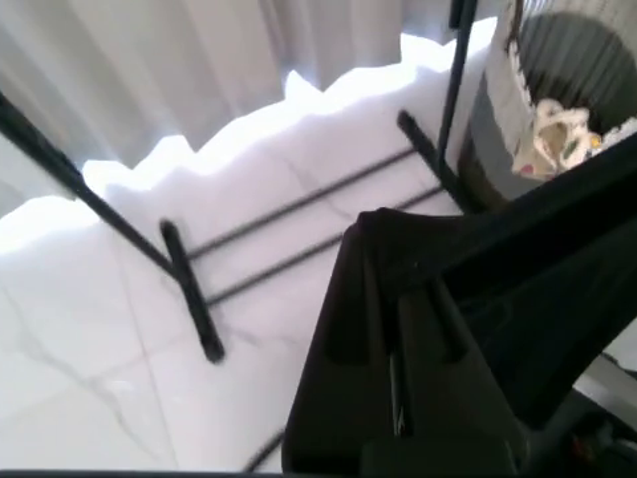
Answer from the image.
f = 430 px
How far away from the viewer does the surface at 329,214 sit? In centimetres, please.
I'd estimate 112.9 centimetres.
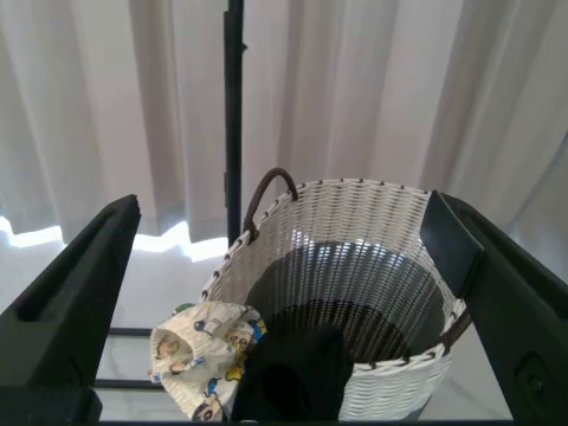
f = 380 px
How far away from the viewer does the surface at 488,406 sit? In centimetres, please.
I'd estimate 87.4 centimetres.
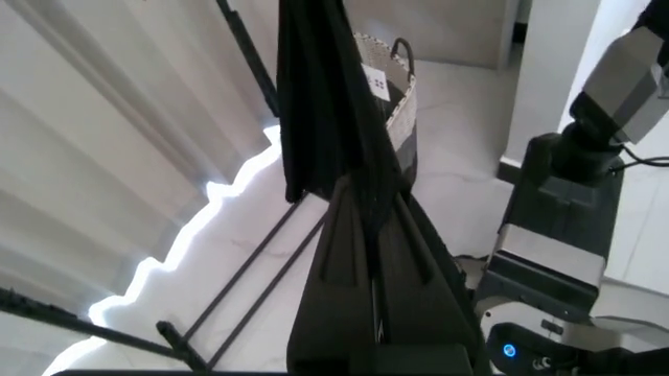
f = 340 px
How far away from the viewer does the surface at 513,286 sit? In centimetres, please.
I'd estimate 52.4 centimetres.
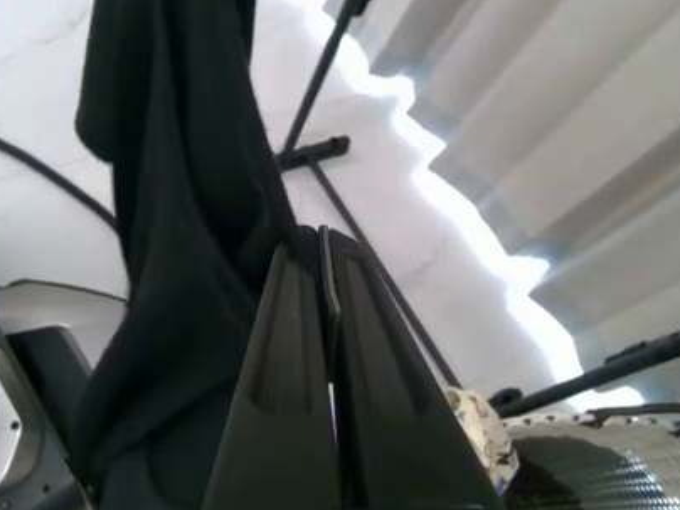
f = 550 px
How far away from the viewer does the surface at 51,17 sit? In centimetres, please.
I'd estimate 121.8 centimetres.
